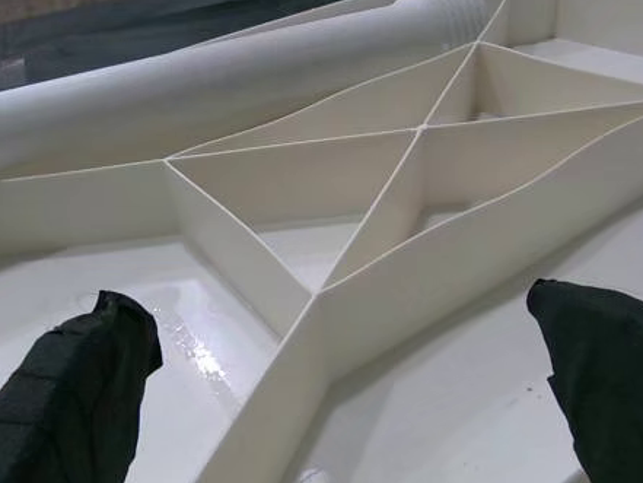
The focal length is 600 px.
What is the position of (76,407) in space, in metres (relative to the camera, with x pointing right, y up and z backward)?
(-0.030, -0.020, -0.071)

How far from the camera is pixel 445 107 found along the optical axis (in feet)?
0.83

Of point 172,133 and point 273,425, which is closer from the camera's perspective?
point 273,425

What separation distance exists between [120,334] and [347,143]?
151mm

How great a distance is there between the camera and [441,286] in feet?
0.58

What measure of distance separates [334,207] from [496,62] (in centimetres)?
11.6

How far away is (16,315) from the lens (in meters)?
0.20

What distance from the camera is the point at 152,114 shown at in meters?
0.25

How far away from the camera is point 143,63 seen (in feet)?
0.82

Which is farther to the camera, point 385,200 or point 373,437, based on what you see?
point 385,200

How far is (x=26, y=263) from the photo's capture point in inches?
9.04

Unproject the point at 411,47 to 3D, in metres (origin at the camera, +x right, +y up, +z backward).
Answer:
(0.046, 0.099, -0.303)

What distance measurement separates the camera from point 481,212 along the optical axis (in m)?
0.18

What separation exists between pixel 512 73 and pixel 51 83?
0.659 ft

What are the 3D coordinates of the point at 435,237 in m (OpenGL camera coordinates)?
(0.032, 0.002, -0.169)

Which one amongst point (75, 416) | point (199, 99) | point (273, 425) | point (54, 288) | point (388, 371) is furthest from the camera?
point (199, 99)

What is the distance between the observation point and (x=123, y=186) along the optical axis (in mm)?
227

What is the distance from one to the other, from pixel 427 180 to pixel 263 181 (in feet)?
0.21

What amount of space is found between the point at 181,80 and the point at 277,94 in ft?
0.15

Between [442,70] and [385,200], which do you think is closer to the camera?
[385,200]

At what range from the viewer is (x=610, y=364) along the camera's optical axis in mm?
79

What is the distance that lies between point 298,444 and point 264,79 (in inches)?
6.76

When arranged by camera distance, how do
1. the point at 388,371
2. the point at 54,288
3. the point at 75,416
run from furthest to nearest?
the point at 54,288 > the point at 388,371 > the point at 75,416
